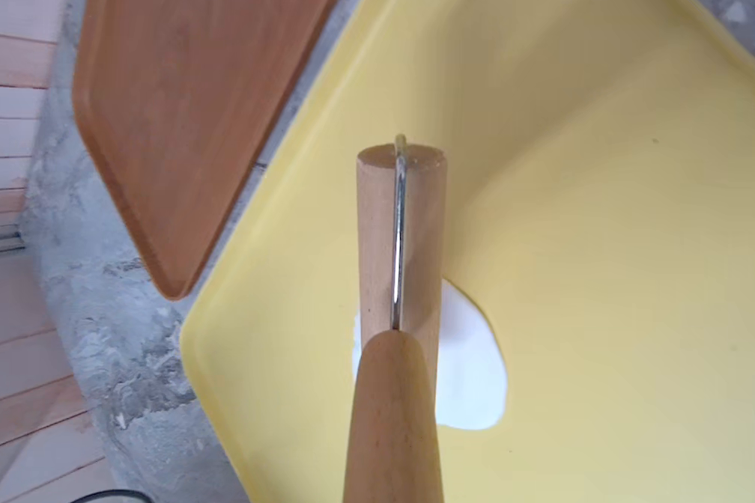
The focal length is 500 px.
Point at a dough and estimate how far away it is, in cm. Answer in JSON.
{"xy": [468, 376], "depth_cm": 23.9}
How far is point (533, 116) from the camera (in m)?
0.197
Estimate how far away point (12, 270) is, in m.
0.721
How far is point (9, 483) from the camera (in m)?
0.637
